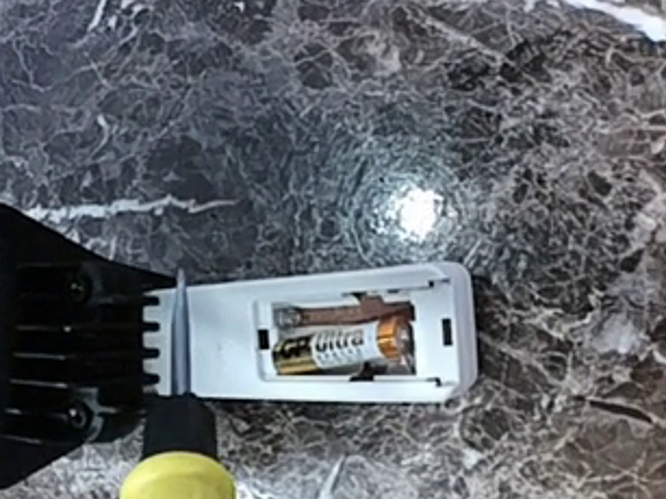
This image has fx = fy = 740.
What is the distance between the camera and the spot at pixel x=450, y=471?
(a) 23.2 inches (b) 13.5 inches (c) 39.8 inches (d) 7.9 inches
d
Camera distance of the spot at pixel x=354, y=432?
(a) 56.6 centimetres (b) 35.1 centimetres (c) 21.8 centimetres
c
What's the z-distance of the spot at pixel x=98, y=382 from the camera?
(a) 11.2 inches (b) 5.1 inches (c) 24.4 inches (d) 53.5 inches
b
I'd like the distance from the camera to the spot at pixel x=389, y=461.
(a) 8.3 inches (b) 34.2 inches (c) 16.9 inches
a
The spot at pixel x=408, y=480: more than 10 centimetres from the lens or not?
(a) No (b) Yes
b
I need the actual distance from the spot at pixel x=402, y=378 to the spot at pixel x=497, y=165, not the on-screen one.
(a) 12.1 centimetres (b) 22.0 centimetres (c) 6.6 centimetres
c
